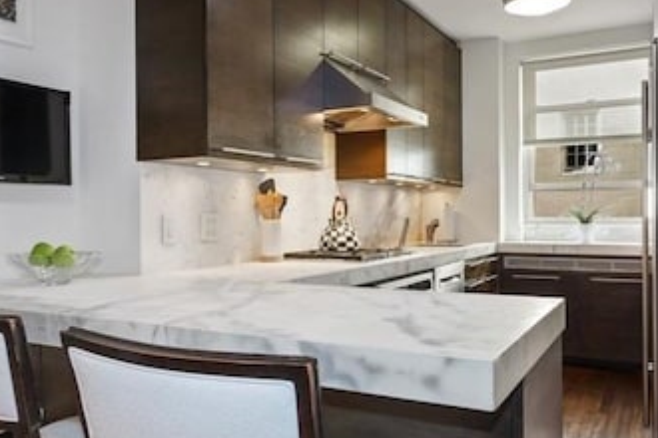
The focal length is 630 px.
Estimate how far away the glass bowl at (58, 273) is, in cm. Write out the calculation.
Edge pixels: (10, 263), (100, 260)
Real size ≈ 30.6 cm
Size in the image = sqrt((100 - 10)^2 + (263 - 260)^2) = 90 px
Distance from the camera = focal length * real size / size in the image = 630 * 30.6 / 90 = 214.2 cm
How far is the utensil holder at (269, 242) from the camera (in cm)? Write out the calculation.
Edge pixels: (270, 219), (271, 261)
Real size ≈ 21.4 cm
Size in the image = sqrt((271 - 270)^2 + (261 - 219)^2) = 42 px
Distance from the camera = focal length * real size / size in the image = 630 * 21.4 / 42 = 321.0 cm
